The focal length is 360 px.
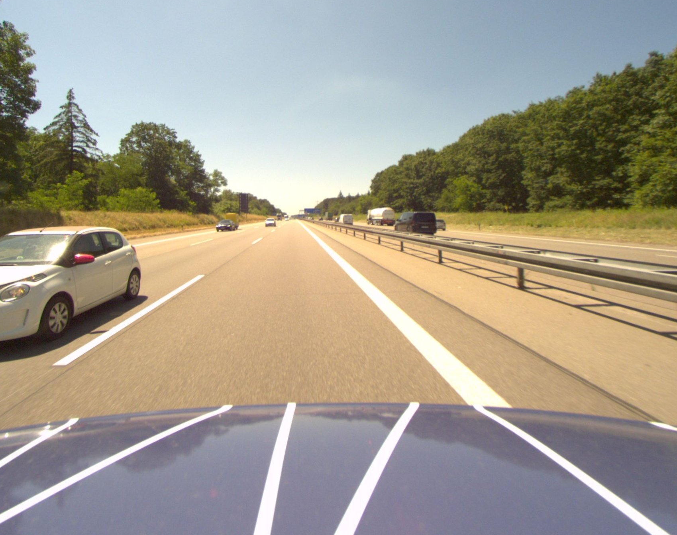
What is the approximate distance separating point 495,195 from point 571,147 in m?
22.5

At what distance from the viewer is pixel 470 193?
72.9m

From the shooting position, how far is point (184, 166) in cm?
6711

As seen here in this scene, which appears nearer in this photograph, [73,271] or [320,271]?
[73,271]

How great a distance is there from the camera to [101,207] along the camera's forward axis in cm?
3730

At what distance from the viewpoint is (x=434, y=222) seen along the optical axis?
2378 centimetres

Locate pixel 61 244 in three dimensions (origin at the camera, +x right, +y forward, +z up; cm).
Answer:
(-439, 520, 34)

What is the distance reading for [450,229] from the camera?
2426cm

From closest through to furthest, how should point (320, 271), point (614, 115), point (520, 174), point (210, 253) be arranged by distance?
point (320, 271) → point (210, 253) → point (614, 115) → point (520, 174)

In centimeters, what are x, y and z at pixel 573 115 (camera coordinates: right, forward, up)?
(2977, 4907, 1978)

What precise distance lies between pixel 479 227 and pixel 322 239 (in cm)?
2986

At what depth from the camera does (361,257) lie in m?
14.1

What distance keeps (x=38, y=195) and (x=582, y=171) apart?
60792 millimetres

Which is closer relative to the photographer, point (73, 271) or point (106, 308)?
point (73, 271)

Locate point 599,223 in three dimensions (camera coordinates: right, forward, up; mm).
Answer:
(21509, 33565, 3981)

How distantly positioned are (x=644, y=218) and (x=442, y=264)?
27026mm

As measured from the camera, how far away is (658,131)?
3764 centimetres

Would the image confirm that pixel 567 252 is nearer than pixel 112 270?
No

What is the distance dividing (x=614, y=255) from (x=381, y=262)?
431 inches

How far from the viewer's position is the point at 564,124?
162 ft

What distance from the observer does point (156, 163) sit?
58658 millimetres

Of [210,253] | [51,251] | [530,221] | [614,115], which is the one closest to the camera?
[51,251]

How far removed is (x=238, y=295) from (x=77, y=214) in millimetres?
28296
